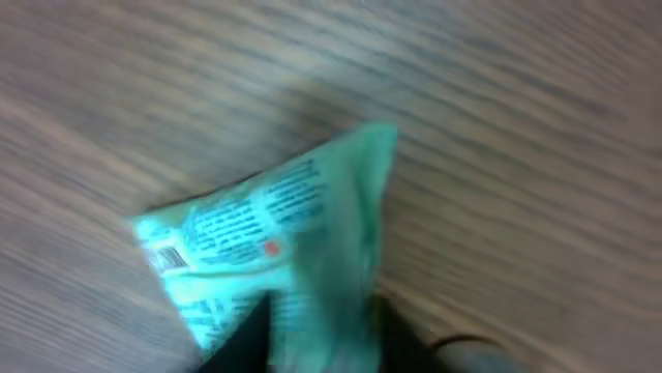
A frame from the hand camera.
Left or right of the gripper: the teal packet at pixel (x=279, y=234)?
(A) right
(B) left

B

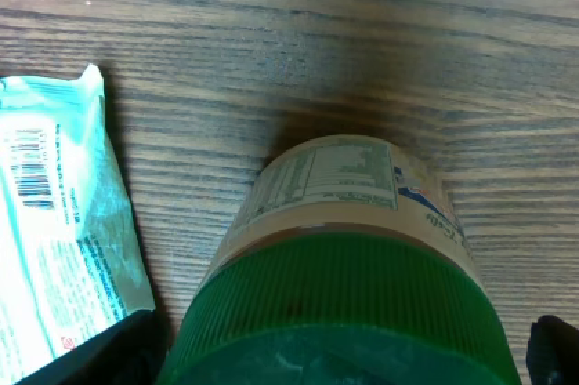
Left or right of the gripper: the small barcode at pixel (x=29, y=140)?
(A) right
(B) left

B

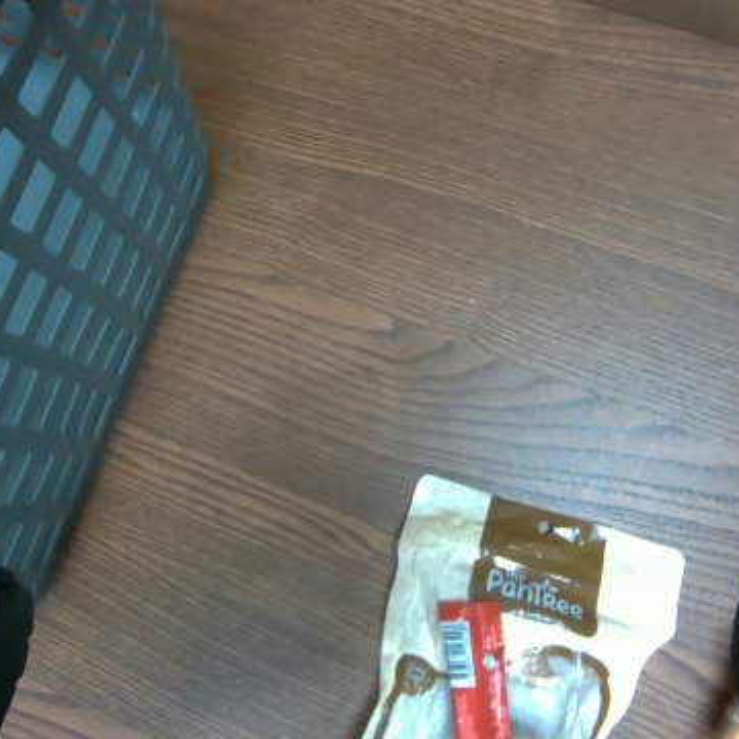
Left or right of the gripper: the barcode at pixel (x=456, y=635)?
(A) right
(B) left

A

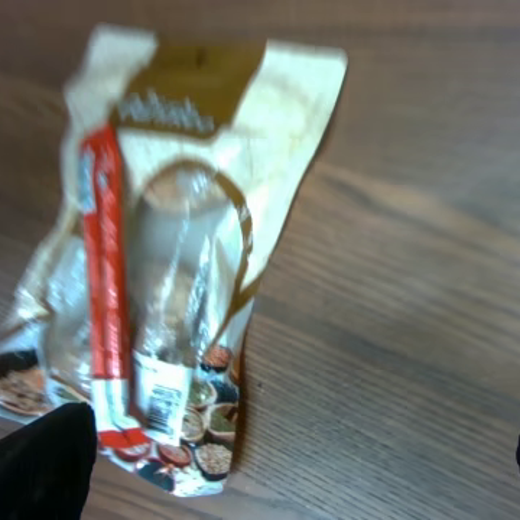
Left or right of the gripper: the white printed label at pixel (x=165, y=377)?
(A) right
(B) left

B

